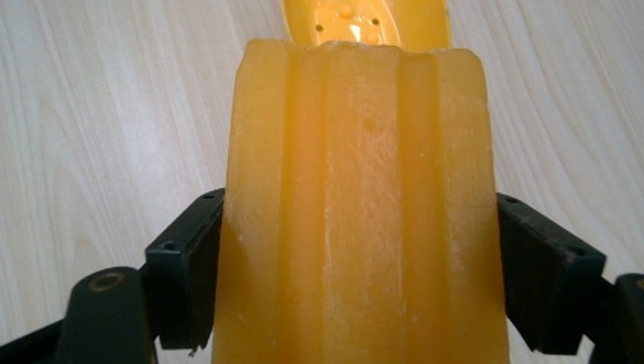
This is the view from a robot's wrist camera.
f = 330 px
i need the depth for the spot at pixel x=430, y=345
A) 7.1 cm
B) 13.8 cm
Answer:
A
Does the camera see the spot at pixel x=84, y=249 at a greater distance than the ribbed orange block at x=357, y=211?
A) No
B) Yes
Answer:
B
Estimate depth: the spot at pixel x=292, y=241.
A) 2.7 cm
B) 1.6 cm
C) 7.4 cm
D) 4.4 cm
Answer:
C
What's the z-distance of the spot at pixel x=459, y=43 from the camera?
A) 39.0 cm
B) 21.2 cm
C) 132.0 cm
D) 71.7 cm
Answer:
B
